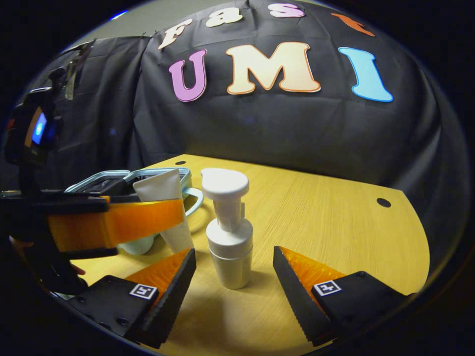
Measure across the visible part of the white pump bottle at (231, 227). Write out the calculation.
Actual size ≈ 4.3 cm
Edges: (206, 230), (252, 226)
Apparent size = √((252 − 206)² + (230 − 226)²) = 46 px
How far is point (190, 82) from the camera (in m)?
0.63
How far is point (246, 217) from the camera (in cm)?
35.6
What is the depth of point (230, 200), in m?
0.11
